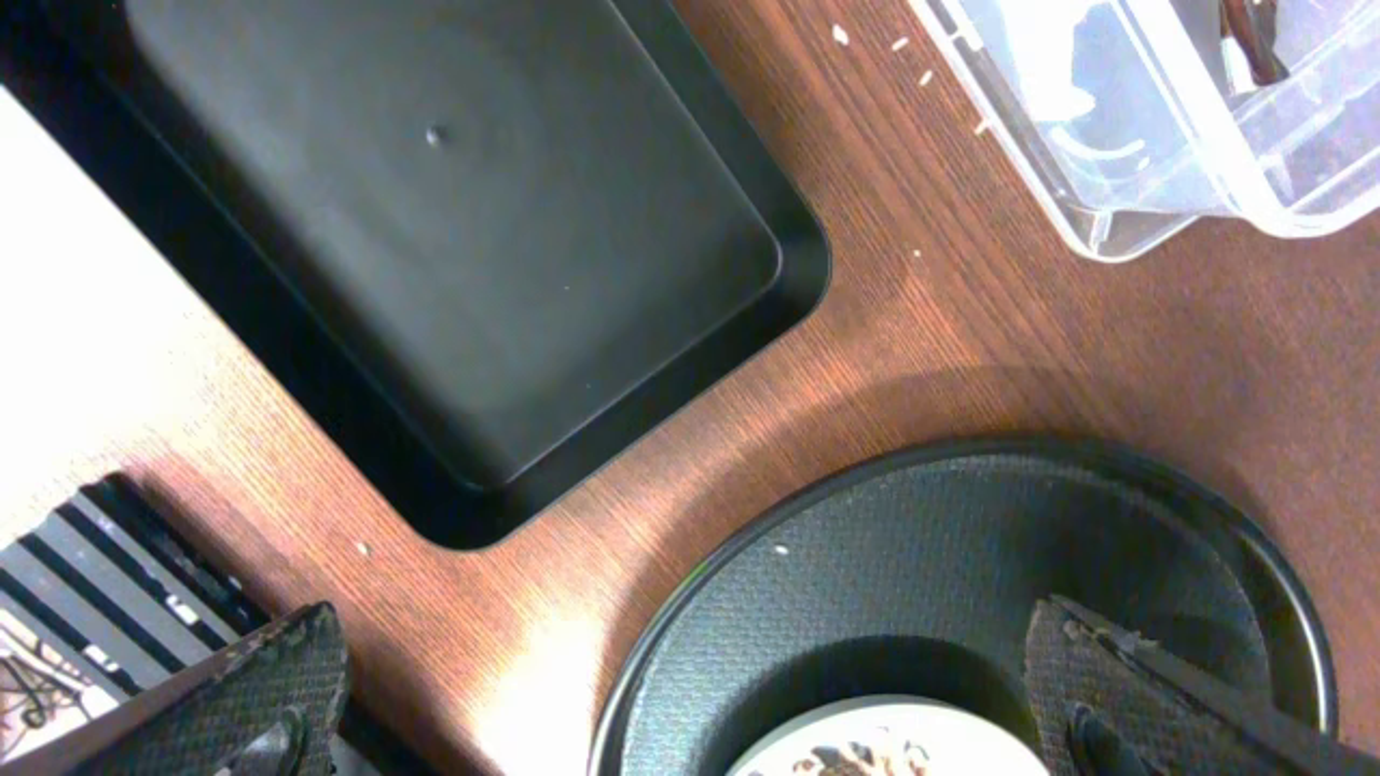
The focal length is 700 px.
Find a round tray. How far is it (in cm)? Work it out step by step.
Location: (865, 596)
Edge pixels: (653, 619), (1297, 578)
Size in pixels = √((1297 - 653)² + (619 - 578)²) = 645 px
Actual size ≈ 30.6 cm
Distance = focal length · actual size / size in pixels = 700 · 30.6 / 645 = 33.2 cm
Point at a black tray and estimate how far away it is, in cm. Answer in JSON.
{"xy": [458, 186], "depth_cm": 27.8}
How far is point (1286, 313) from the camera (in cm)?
31.6
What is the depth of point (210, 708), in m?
0.069
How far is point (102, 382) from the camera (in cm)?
28.5
